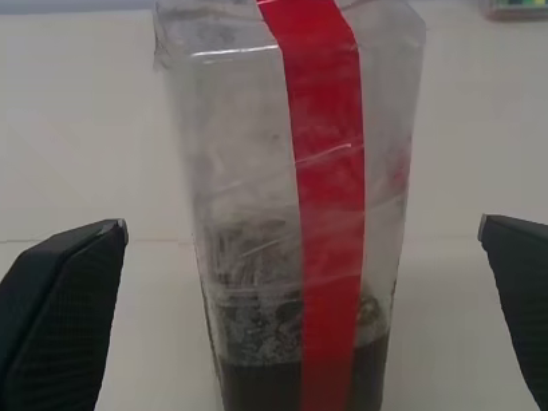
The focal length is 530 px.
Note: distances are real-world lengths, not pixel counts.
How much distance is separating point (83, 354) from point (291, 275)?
4.5cm

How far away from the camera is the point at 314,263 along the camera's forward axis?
10.7cm

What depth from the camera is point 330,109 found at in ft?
0.289

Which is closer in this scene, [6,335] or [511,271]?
[6,335]

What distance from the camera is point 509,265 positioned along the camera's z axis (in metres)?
0.096

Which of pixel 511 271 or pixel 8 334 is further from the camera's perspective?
pixel 511 271

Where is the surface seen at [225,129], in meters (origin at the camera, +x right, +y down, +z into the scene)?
(-0.008, -0.013, 0.088)

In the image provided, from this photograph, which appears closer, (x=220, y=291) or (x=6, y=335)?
(x=6, y=335)

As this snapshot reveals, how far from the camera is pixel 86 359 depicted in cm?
7.9

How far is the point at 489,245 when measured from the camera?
10.5 centimetres

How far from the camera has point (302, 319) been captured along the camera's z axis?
116 millimetres

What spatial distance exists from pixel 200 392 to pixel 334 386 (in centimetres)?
6.8

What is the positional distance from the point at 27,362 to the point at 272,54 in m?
0.054

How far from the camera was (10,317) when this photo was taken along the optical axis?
65mm

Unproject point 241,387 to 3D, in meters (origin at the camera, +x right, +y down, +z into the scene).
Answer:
(-0.008, 0.043, 0.127)

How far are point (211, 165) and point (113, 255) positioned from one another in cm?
2.7

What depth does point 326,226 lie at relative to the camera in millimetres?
103

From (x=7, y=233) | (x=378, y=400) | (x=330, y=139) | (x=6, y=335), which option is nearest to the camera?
(x=6, y=335)

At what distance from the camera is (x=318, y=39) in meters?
0.081

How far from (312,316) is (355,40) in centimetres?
6.0

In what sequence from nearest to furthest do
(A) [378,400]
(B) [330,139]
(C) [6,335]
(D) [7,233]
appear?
(C) [6,335] < (B) [330,139] < (A) [378,400] < (D) [7,233]

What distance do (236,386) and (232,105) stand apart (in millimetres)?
72

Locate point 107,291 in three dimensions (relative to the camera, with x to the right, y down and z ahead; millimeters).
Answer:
(-30, 15, 95)
